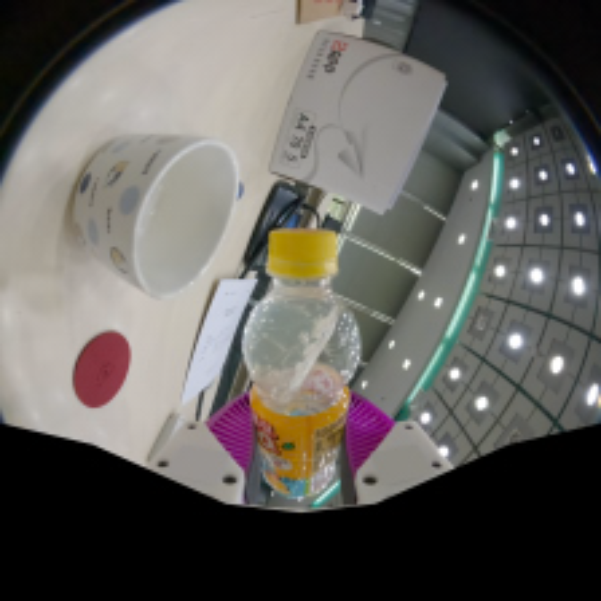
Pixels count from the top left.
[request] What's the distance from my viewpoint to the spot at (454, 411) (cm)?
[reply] I'd estimate 207.0cm.
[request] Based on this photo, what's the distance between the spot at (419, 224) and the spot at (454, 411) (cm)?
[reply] The distance is about 388.8cm.
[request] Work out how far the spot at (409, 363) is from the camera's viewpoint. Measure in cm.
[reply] Depth: 377.9cm.
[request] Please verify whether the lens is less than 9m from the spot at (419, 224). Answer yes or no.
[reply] Yes.
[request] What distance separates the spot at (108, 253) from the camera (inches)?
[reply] Close to 3.2in.
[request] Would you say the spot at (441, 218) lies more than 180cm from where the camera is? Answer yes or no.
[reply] Yes.
